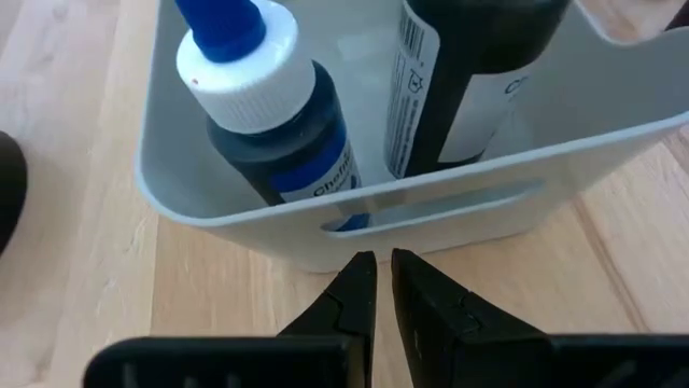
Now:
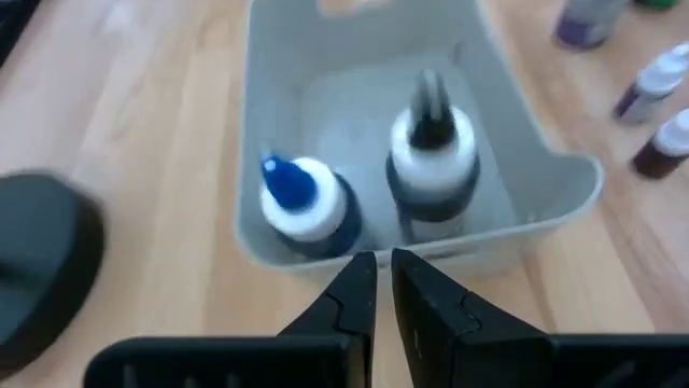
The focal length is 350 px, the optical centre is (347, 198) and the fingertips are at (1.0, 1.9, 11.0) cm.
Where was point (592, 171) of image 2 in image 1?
out of view
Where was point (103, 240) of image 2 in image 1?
[27, 184]
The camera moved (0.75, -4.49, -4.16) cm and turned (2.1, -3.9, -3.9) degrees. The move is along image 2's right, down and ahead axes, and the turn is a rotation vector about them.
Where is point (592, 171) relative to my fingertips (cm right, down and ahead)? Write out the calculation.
Same point in image 1: out of view, so can't triangulate
Estimated depth ≈ 12.6 cm
Right of the camera = (x - centre x) * depth / focal length = (592 - 347) * 12.6 / 350 = 8.8 cm
Down from the camera = (y - centre y) * depth / focal length = (171 - 198) * 12.6 / 350 = -1.0 cm
Offset = (right, down, depth) - fingertips = (8.8, -1.0, 12.6) - (1.0, 1.9, 11.0) = (7.8, -2.9, 1.6) cm
Would closing now pinch that exact spot? no
